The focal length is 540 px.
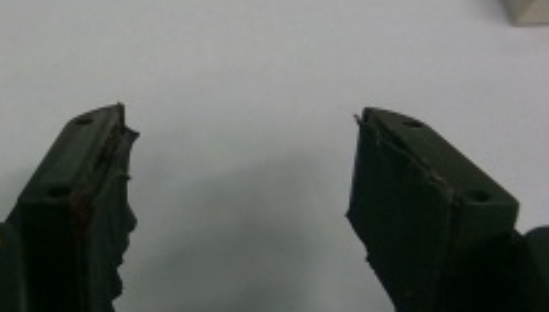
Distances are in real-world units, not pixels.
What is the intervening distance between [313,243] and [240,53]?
0.060 metres

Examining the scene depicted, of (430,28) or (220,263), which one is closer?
(220,263)

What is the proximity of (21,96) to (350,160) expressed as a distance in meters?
0.090

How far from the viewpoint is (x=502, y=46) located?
0.175 meters

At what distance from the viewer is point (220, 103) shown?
0.147 m

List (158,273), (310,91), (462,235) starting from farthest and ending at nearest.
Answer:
(310,91), (158,273), (462,235)

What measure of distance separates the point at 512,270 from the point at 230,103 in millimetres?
87

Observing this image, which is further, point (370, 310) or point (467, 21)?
point (467, 21)

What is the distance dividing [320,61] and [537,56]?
0.067m

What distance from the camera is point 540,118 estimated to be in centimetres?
16.1

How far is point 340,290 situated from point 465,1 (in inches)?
4.30

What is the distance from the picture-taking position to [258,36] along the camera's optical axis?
0.529ft

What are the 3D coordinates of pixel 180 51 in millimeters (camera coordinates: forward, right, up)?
(154, -27, 30)

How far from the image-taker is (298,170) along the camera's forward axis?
0.139 metres

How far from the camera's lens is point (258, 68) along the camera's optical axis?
0.155 metres

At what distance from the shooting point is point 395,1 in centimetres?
17.8

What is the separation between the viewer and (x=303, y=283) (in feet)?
0.406

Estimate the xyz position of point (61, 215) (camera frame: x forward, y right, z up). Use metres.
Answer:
(0.069, -0.028, -0.008)

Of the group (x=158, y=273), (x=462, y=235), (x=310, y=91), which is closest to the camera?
(x=462, y=235)

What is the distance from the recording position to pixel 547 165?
152mm

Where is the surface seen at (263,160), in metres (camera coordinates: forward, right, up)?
(0.139, -0.003, -0.001)

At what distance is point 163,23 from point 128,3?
0.54 inches

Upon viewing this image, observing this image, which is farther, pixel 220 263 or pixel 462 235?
pixel 220 263
